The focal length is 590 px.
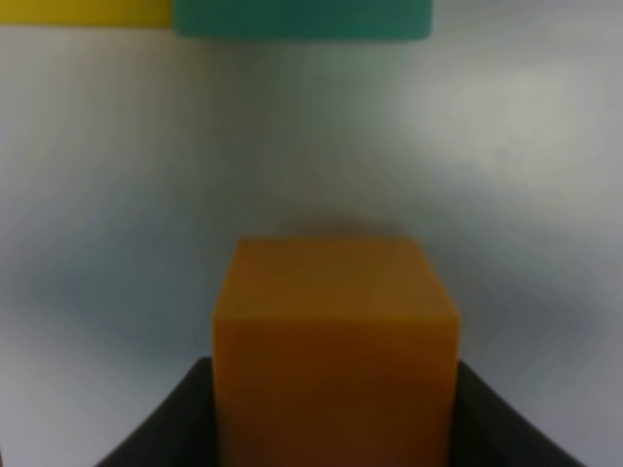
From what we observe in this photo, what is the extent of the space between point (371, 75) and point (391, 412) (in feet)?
0.248

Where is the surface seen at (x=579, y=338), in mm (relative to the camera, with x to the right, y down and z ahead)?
(70, 28, 155)

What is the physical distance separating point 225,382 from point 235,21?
2.29 inches

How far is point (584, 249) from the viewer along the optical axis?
5.79 inches

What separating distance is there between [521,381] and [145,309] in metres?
0.104

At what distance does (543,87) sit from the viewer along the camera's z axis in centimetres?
13.6

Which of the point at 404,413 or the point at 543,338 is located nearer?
the point at 404,413

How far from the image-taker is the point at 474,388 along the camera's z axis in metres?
0.100

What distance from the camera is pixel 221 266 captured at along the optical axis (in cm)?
15.4

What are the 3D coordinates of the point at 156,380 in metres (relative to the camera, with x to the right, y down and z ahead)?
(-0.043, 0.042, 0.167)

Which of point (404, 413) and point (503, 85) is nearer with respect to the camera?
point (404, 413)

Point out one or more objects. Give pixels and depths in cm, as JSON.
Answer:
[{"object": "orange block", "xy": [336, 332], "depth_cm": 9.6}]

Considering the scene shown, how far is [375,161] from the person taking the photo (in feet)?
0.469

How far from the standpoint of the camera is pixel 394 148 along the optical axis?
142mm

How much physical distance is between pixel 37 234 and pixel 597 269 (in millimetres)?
143

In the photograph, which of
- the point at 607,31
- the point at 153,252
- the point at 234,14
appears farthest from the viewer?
the point at 153,252

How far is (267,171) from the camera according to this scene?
0.476 feet

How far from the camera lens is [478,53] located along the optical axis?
13.4 centimetres
